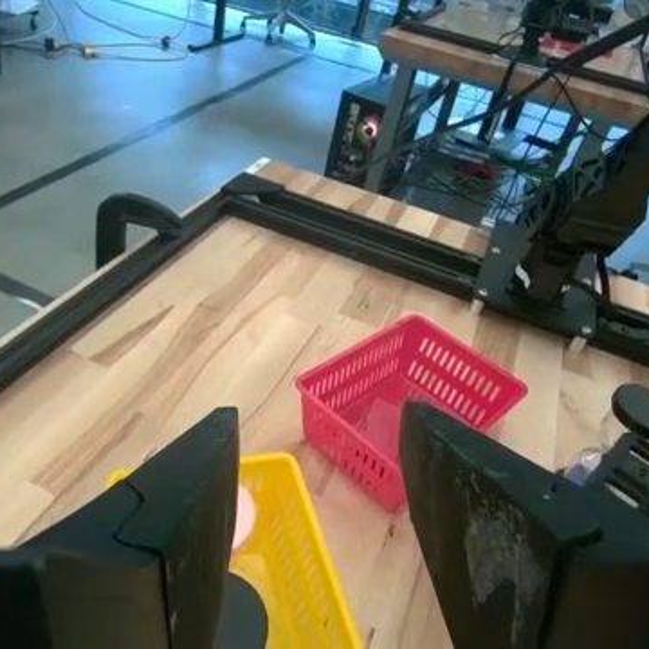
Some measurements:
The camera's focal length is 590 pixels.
- Is the red basket at 410,363 to the left of the tool center point of the end effector? True or false?
= false
- For a robot that picked up the orange basket at 282,561, which way would it carry it to reach the red basket at 410,363, left or right in the frame?
= right
- In the image, should the red basket at 410,363 move up or down to reach the orange basket at 282,561?
= down
- Does a forward translation of 19 centimeters leave the gripper's fingertips short of the point level with the red basket at 410,363? True or false?
= true
- Is the gripper's fingertip position past the orange basket at 282,561 after moving 9 centimeters forward? True or false?
= false
